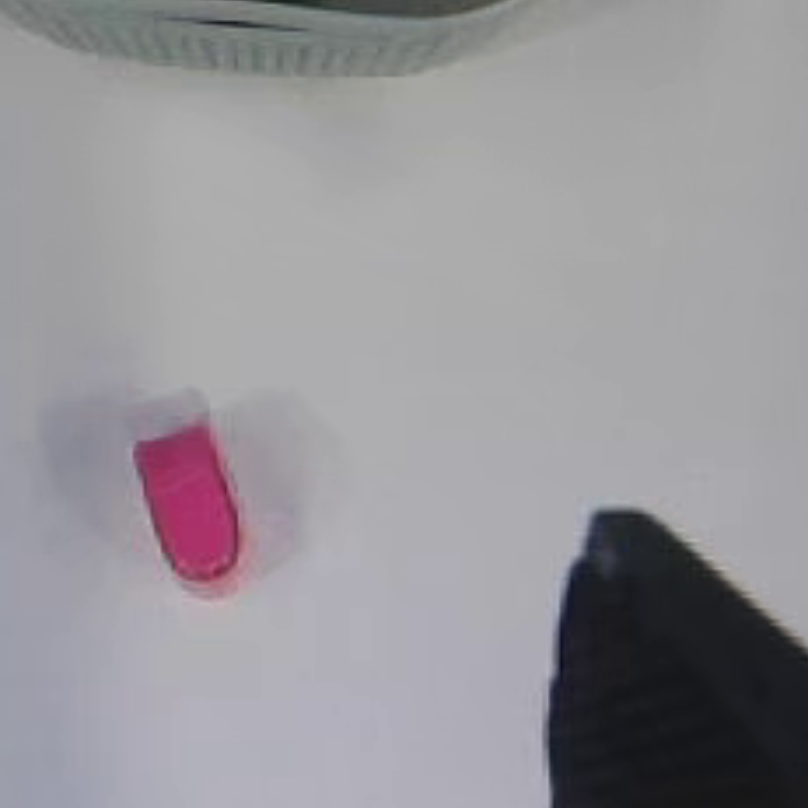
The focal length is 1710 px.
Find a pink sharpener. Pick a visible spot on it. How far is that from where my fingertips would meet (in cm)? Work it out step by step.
Where the fingertips would meet: at (172, 565), depth ~ 12.1 cm
Pink sharpener: at (187, 480), depth ~ 39.2 cm
Ahead = object depth - fingertip depth = 39.2 - 12.1 = 27.1 cm
Right of the fingertips ~ 0.1 cm
Down from the fingertips ~ 3.8 cm
Distance = sqrt(ahead**2 + right**2 + down**2) = sqrt(27.1**2 + 0.1**2 + 3.8**2) = 27.4 cm
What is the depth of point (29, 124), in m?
0.443
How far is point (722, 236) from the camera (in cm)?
42.8
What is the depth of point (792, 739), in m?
0.087
